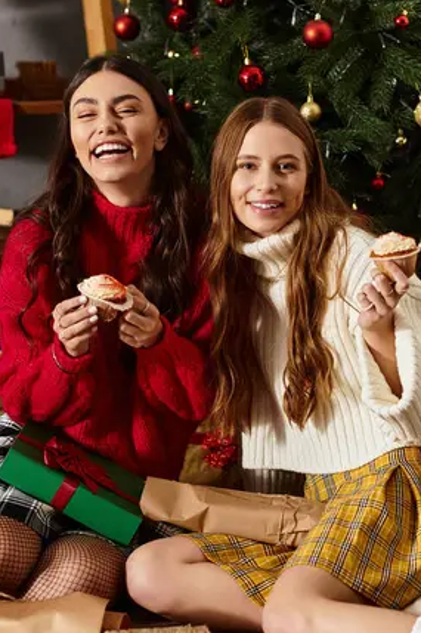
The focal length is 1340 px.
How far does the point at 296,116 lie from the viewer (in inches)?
97.5

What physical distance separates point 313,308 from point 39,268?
0.53 metres

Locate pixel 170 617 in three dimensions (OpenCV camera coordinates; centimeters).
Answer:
(-7, 53, 239)

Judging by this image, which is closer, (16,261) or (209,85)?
(16,261)

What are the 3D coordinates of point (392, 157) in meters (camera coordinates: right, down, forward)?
(0.47, -0.41, 3.46)

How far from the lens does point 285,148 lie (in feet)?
7.96

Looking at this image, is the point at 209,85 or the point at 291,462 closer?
the point at 291,462

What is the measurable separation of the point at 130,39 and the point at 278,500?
1.58 m

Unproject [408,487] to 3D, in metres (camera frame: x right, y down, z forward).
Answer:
(0.34, 0.29, 2.29)

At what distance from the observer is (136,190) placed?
260 centimetres

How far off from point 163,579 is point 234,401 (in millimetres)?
352

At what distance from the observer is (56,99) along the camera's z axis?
3725 mm

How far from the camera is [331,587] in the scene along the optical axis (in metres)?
2.17

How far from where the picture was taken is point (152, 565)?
2354 millimetres

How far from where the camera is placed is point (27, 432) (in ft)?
8.38

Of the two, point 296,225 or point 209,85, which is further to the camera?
point 209,85

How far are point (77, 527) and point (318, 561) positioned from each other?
0.60 metres

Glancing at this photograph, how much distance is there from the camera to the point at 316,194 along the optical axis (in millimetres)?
2463

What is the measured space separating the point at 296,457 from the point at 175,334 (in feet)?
1.04

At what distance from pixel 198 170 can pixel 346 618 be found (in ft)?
4.99

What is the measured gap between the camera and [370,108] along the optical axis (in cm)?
330
